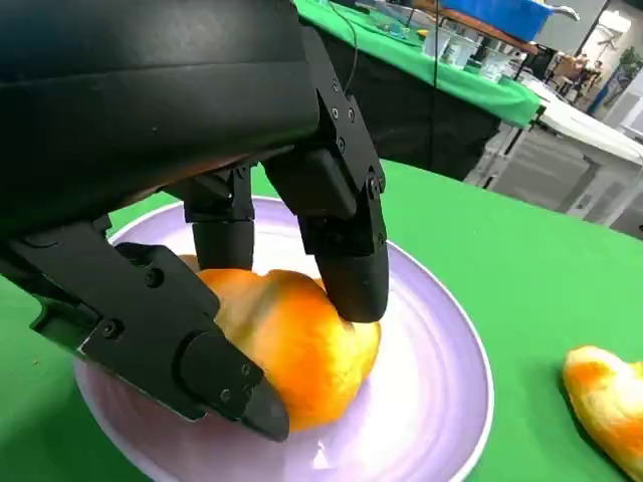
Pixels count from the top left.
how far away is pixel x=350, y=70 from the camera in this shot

32.3 inches.

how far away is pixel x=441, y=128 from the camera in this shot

35.5 inches.

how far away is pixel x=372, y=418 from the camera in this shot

7.0 inches.

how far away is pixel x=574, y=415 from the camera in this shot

8.9 inches.

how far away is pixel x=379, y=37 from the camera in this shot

32.1 inches.

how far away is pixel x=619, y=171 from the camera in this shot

40.7 inches.

